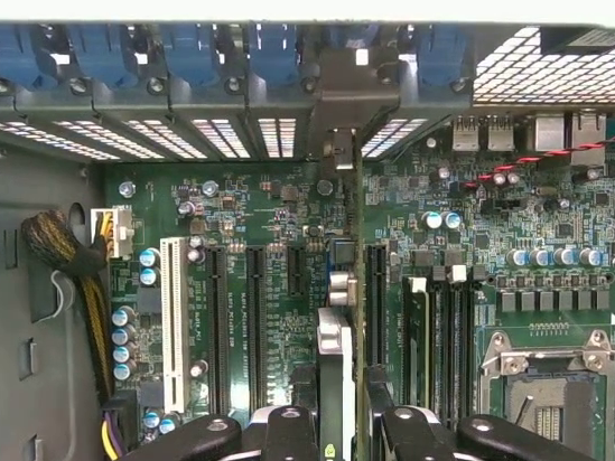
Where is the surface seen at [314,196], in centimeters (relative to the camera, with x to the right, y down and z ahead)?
(0.4, -1.8, 22.8)

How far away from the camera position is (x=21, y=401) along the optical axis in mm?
164

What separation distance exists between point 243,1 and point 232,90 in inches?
1.67

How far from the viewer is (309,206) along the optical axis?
228 millimetres

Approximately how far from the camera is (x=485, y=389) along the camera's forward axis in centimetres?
23.2

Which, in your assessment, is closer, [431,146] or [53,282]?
[53,282]

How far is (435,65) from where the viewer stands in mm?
110

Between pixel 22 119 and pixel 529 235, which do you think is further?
pixel 529 235

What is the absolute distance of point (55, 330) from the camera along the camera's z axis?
18.8 centimetres

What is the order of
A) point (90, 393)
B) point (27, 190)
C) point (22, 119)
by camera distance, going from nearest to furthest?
point (22, 119)
point (27, 190)
point (90, 393)

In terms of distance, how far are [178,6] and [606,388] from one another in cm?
27.5

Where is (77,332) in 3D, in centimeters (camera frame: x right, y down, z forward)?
(-10.7, 4.8, 20.5)

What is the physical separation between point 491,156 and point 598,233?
0.244ft

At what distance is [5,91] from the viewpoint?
11.5 cm

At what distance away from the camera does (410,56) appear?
0.389 feet

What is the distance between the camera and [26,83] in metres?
0.110

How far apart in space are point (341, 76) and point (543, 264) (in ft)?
0.550
